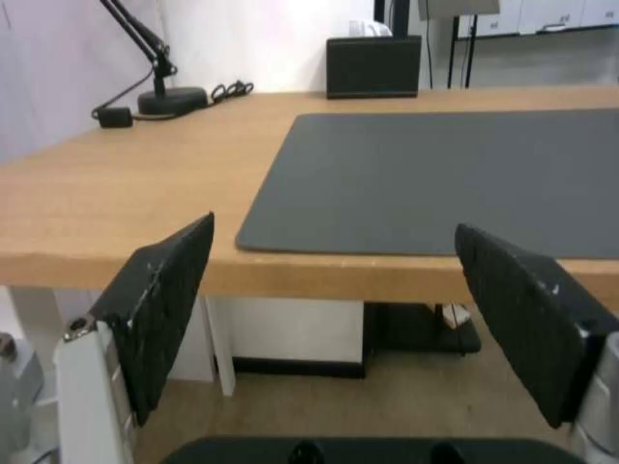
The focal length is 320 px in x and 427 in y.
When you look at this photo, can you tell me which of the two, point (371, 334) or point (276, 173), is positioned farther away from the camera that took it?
point (371, 334)
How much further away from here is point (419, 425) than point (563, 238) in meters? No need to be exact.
0.76
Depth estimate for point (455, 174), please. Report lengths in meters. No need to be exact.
0.33
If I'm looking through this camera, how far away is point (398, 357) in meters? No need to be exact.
1.19
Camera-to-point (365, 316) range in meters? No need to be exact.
1.09
